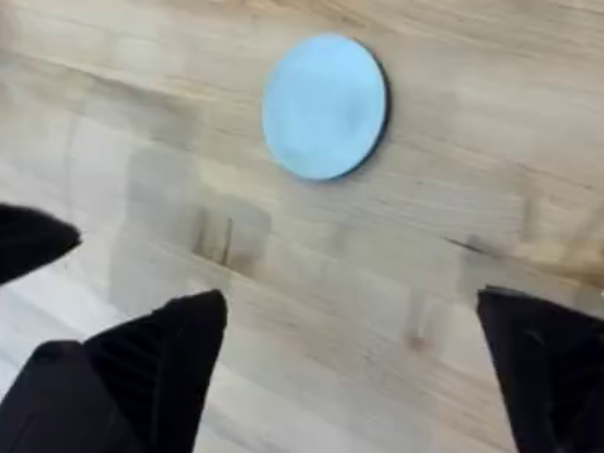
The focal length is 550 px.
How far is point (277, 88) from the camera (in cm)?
46.4
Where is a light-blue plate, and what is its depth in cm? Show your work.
Location: (327, 100)
Edges: (324, 35), (324, 179)
Apparent size = 179 - 35 = 144 px
True size ~ 11.4 cm
Distance = focal length * true size / apparent size = 550 * 11.4 / 144 = 43.5 cm
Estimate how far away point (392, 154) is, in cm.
42.6
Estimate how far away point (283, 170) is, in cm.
47.4
